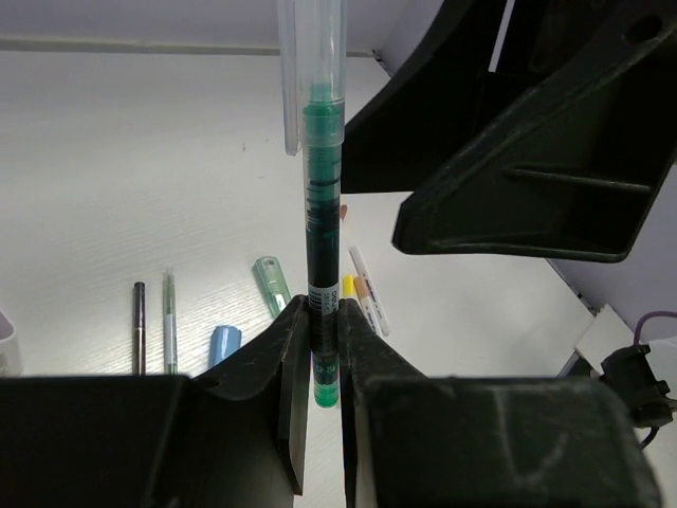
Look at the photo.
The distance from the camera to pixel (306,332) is 12cm.
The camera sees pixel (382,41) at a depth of 94cm.
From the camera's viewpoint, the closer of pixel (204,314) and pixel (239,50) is pixel (204,314).
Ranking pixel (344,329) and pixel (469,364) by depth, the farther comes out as pixel (469,364).
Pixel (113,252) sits 40cm from the camera.
